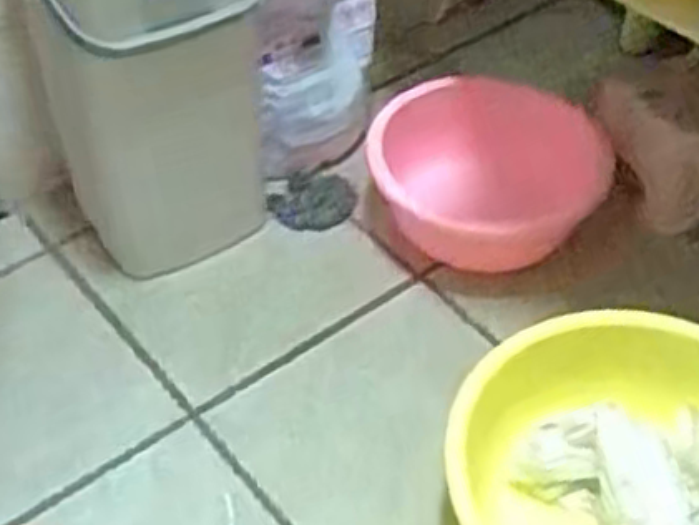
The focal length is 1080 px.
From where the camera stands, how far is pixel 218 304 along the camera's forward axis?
46.16 inches

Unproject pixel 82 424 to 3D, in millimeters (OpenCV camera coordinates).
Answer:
(-262, 158, 1073)

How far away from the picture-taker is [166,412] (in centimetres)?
107.6

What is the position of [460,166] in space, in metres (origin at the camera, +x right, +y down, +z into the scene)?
(0.133, -0.115, 1.279)

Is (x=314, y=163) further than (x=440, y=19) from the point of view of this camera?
No

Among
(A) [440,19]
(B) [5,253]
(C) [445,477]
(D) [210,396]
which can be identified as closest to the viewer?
(C) [445,477]

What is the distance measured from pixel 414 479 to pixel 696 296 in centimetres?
46.8

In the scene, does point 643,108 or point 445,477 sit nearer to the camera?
point 445,477

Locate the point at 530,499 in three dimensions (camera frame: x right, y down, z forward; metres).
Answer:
(0.163, 0.211, 0.977)

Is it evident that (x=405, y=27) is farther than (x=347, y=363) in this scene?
Yes

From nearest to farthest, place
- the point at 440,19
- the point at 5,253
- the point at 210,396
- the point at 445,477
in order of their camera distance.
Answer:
the point at 445,477 → the point at 210,396 → the point at 5,253 → the point at 440,19

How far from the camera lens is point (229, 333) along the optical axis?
1148 mm

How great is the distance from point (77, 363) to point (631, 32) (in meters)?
0.873

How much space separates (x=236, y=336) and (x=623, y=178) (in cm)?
49.8

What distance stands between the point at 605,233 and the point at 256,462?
52.7 centimetres

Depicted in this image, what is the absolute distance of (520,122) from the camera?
4.143 feet

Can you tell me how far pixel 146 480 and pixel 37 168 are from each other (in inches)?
19.47

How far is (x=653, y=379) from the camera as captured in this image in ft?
3.218

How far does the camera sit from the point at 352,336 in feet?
3.775

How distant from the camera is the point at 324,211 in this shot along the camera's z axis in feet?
4.133

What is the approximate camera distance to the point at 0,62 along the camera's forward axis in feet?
3.914

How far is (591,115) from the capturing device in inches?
49.14

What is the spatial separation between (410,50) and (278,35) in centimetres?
38.0
